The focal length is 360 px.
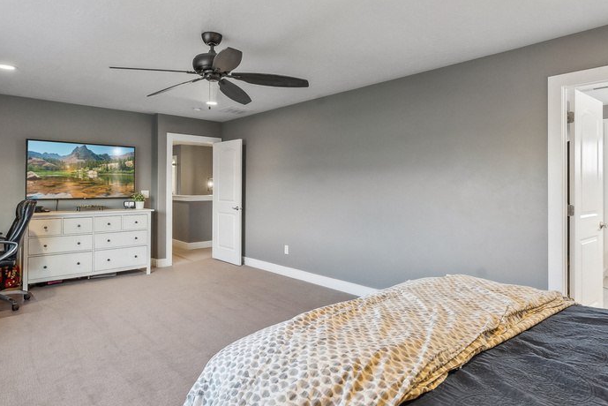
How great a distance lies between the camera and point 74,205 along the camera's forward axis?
5.17 meters

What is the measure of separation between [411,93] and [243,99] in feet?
6.02

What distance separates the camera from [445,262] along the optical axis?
3.64 meters

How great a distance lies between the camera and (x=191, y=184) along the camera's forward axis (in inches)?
311

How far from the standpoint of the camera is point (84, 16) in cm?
242

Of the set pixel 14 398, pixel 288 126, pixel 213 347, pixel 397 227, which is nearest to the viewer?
pixel 14 398

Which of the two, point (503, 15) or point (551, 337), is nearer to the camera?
point (551, 337)

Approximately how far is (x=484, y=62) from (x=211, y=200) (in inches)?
231

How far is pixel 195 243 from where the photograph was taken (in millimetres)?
7594

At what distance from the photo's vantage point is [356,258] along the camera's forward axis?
444 cm

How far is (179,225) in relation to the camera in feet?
25.3

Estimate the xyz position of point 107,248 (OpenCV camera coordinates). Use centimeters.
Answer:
(-276, 63, 502)

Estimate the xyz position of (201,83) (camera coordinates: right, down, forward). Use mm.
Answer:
(-1181, -1380, 4065)

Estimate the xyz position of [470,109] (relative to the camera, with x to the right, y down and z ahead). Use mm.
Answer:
(1547, -883, 3394)

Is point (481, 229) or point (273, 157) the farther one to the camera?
point (273, 157)

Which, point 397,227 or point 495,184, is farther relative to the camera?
point 397,227

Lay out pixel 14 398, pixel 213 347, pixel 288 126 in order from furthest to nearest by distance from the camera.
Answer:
pixel 288 126 > pixel 213 347 > pixel 14 398

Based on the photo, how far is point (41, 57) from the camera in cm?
318

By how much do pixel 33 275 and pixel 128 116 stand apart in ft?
8.55

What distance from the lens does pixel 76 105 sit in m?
5.05

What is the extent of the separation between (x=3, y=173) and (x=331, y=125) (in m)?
4.29

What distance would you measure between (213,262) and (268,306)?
8.32ft

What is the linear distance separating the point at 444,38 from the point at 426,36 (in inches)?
6.1
